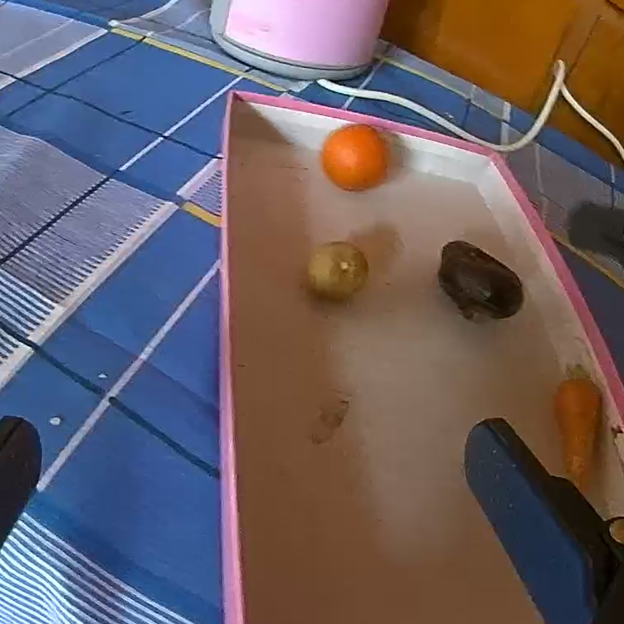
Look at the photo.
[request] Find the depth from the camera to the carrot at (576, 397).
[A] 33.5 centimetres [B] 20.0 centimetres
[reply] [B] 20.0 centimetres
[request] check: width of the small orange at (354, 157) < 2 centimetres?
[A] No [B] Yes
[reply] [A] No
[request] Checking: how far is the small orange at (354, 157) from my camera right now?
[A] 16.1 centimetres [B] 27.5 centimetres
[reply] [B] 27.5 centimetres
